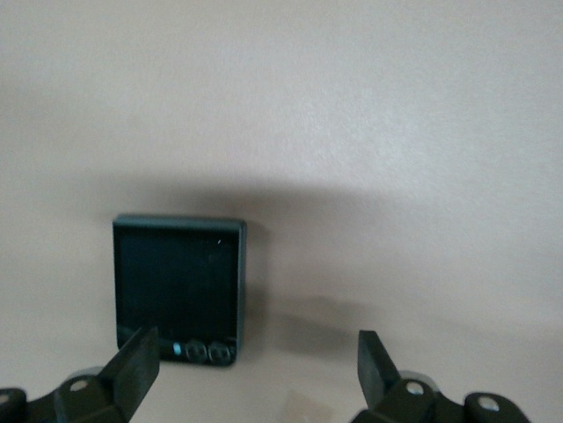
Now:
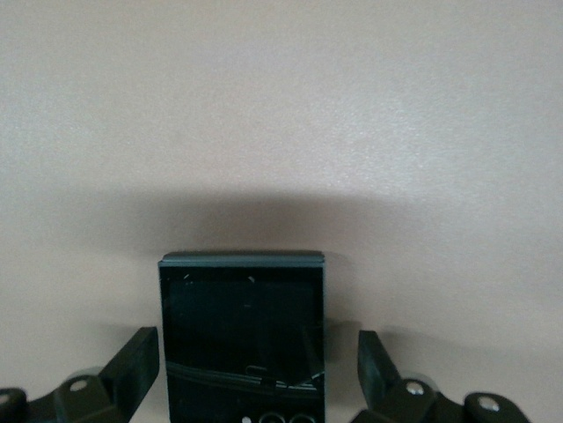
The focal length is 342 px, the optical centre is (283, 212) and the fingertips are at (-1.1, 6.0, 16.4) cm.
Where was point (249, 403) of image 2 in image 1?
[179, 332]
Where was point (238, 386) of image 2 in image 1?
[171, 320]
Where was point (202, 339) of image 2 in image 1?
[143, 282]
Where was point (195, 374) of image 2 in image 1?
[138, 312]
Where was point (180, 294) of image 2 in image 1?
[127, 246]
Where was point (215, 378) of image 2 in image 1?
[152, 312]
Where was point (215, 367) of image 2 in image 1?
[153, 304]
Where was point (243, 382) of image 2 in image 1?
[174, 317]
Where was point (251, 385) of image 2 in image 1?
[180, 320]
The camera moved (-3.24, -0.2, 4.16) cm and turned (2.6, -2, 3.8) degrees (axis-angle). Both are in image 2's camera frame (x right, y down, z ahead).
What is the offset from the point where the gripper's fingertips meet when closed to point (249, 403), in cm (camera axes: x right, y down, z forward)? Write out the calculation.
In image 1: (179, 332)
Lens distortion: small
With the camera's turn undone = (179, 332) rotated by (-2.6, 2, -3.8) degrees = (199, 355)
Parallax in x = 199 − 249 = -50 px
Pixels from centre = 199 − 283 = -84 px
Depth = (focal length × move right − pixels from centre × move ahead) ÷ parallax = (342 × (-3.24) − (-84) × 4.16) ÷ (-50) = (-1108.08 − (-349.44)) ÷ (-50) = -758.64 ÷ (-50) = 15.2 cm
Right of the camera = (x − centre x) × depth ÷ focal length = (249 − 283) × 15.2 ÷ 342 = -1.5 cm
Down from the camera = (y − centre y) × depth ÷ focal length = (403 − 212) × 15.2 ÷ 342 = 8.5 cm
Offset = (right, down, depth) − fingertips = (-1.5, 8.5, 15.2) − (-1.1, 6.0, 16.4) = (-0.4, 2.5, -1.2) cm
If I closed now, would that point be between the fingertips? no
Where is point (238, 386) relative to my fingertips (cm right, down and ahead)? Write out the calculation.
In image 1: (171, 320)
Lens distortion: small
With the camera's turn undone = (171, 320) rotated by (-2.6, 2, -3.8) degrees = (190, 343)
Parallax in x = 190 − 238 = -48 px
Pixels from centre = 190 − 283 = -93 px
Depth = (focal length × move right − pixels from centre × move ahead) ÷ parallax = (342 × (-3.24) − (-93) × 4.16) ÷ (-48) = (-1108.08 − (-386.88)) ÷ (-48) = -721.2 ÷ (-48) = 15.0 cm
Right of the camera = (x − centre x) × depth ÷ focal length = (238 − 283) × 15.0 ÷ 342 = -2.0 cm
Down from the camera = (y − centre y) × depth ÷ focal length = (386 − 212) × 15.0 ÷ 342 = 7.6 cm
Offset = (right, down, depth) − fingertips = (-2.0, 7.6, 15.0) − (-1.1, 6.0, 16.4) = (-0.9, 1.6, -1.4) cm
If I closed now, would that point be between the fingertips? maybe
